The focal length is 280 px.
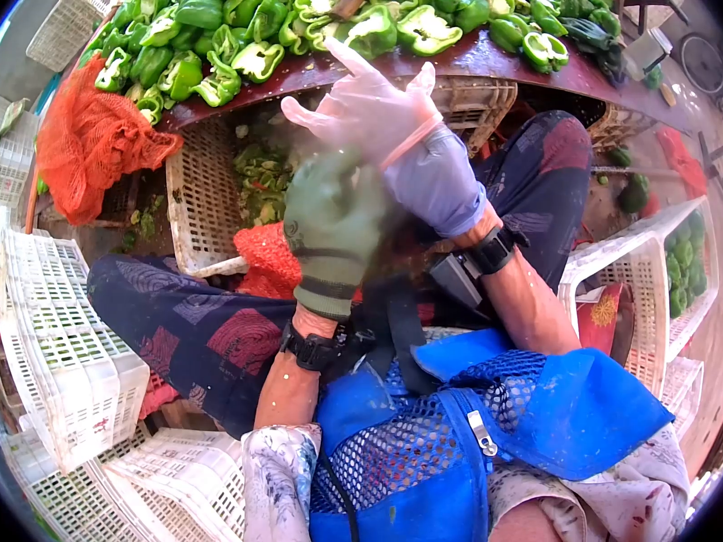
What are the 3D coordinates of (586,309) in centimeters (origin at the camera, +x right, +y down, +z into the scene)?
(50.1, 9.5, 46.6)

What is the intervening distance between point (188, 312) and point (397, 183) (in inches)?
10.46

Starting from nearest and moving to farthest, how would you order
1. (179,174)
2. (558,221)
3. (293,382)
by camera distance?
(293,382) < (558,221) < (179,174)

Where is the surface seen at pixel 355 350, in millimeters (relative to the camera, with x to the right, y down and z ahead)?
(-6, 82, 280)

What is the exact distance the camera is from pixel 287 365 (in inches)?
9.65

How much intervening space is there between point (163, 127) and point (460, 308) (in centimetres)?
54.4

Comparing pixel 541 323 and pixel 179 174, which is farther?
pixel 179 174

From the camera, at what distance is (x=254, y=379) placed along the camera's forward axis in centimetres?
29.3

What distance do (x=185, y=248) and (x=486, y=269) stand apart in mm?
480

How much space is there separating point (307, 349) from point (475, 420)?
0.497ft

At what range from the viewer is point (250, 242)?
1.227 feet

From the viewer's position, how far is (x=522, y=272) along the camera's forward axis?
245 mm

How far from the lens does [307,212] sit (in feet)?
0.689

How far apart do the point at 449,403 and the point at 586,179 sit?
0.321m

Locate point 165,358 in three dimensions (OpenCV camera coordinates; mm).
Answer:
(-234, 109, 261)

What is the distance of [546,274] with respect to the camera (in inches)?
11.42

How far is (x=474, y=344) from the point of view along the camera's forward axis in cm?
27.0

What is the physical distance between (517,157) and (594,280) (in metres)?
0.577

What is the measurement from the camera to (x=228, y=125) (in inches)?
26.29

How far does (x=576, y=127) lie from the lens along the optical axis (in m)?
0.240

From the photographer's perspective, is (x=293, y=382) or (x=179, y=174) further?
(x=179, y=174)

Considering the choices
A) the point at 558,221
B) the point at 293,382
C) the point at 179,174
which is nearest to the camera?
the point at 293,382

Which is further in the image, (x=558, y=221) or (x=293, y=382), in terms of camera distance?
(x=558, y=221)
